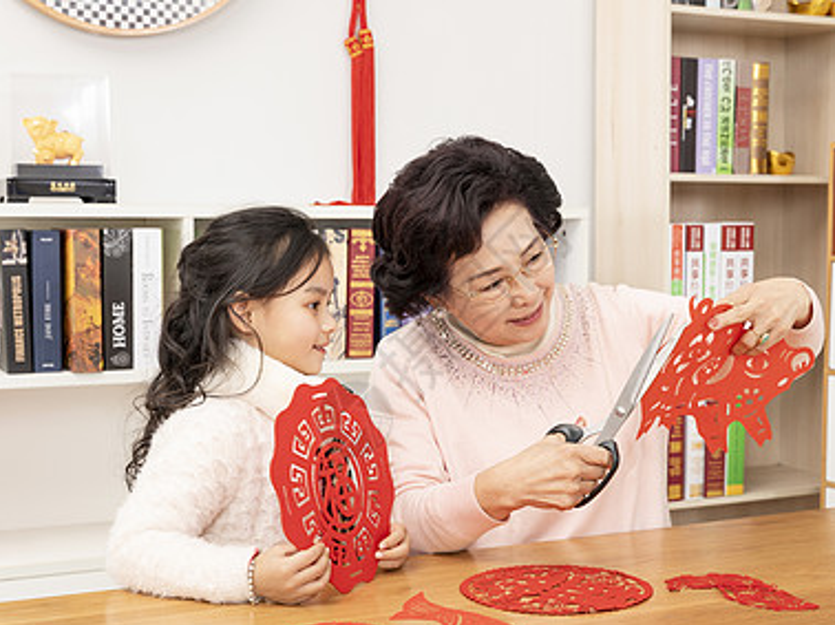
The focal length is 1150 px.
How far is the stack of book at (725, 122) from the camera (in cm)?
288.3
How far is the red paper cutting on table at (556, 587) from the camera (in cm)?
122.7
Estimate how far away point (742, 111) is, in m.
2.924
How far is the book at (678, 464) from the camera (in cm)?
285.4
